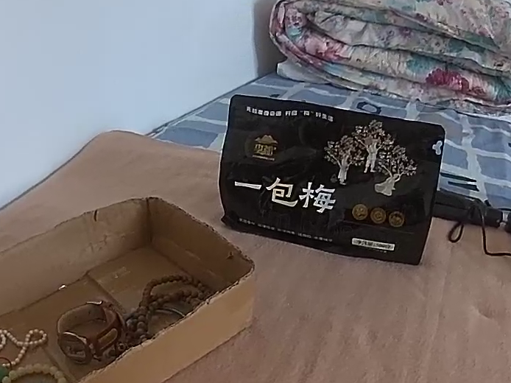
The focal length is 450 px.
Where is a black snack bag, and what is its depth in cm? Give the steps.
Position in the image: (324, 177)
Edges: (221, 161), (432, 196)
Apparent span = √((432 − 221)² + (196 − 161)²) = 214 px
Physical span ≈ 23.1 cm
Distance = focal length × physical span ÷ apparent span = 450 × 23.1 ÷ 214 = 48.6 cm
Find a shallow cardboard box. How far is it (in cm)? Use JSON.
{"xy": [103, 254], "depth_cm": 44.6}
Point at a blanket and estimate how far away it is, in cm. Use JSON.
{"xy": [434, 44], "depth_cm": 98.5}
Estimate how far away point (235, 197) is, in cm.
50.3
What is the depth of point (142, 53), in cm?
75.0
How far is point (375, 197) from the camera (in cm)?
46.0
